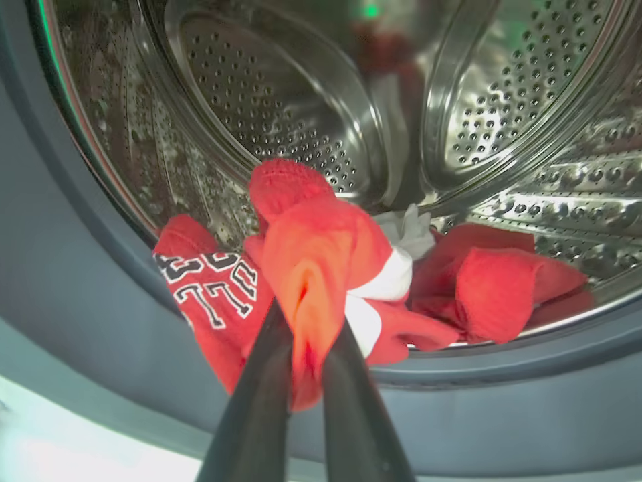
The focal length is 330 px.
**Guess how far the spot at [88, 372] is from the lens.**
122 mm

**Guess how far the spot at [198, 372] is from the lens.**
172 mm

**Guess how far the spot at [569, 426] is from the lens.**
157 mm

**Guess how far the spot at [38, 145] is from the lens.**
132 mm

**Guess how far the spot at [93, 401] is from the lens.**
126 mm

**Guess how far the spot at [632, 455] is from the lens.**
138 mm

